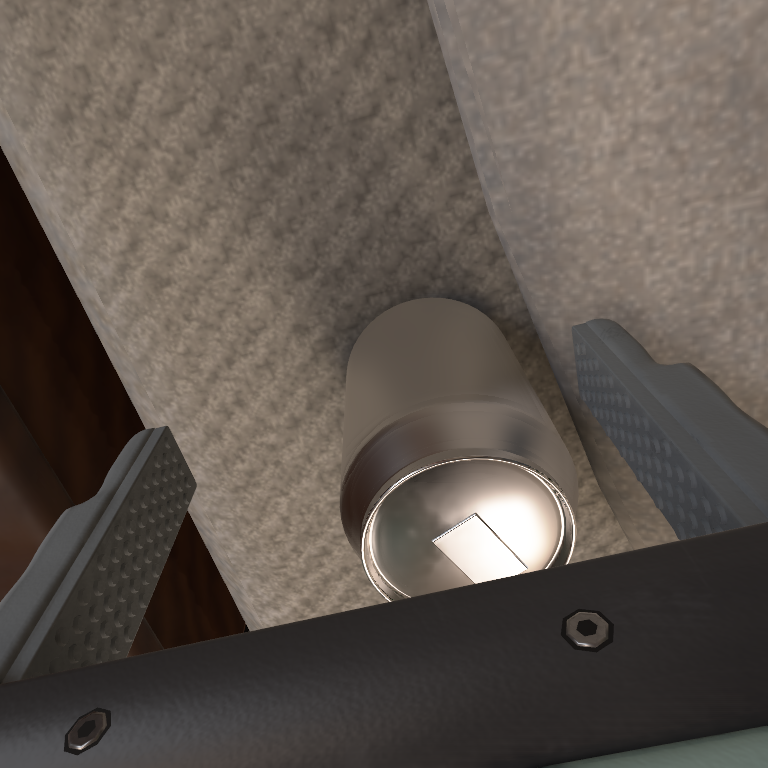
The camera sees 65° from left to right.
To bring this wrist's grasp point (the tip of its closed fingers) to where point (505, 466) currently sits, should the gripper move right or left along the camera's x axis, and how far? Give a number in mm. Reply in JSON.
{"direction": "right", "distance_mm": 32}

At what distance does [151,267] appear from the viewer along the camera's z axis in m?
0.226

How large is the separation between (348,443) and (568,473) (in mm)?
60

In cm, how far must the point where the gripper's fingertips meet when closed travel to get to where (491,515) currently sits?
4.0

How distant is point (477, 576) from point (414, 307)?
0.098 meters

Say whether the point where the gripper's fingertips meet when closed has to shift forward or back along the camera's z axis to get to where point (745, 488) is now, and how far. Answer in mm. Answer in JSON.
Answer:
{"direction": "back", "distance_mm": 70}

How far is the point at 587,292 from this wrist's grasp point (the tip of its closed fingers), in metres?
0.066

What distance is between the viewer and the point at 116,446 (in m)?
0.362

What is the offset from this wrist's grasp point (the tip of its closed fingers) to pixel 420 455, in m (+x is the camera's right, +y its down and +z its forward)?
(0.011, 0.011, -0.010)

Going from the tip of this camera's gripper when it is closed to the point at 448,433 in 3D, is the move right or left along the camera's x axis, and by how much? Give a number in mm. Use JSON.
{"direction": "right", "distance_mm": 18}

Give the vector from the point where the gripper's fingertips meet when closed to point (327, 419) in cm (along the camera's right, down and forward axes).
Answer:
(-2.2, 0.9, 10.6)

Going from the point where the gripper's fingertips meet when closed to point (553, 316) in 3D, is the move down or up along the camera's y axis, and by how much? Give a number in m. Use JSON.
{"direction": "up", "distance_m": 0.026}

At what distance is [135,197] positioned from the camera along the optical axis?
0.215 m

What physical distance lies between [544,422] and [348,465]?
53 mm

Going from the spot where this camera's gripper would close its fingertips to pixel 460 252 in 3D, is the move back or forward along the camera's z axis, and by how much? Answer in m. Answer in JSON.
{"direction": "forward", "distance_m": 0.075}

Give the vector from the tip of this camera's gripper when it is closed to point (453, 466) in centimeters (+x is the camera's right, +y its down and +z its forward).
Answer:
(1.9, 1.3, -1.0)

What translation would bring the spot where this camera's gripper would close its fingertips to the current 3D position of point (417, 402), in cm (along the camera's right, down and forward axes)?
(1.1, -0.2, 0.1)

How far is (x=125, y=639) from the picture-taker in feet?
0.372

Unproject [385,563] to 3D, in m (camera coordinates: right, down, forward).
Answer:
(0.000, 0.047, 0.155)

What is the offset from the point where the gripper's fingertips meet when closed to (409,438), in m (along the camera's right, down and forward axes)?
(0.009, 0.007, -0.006)
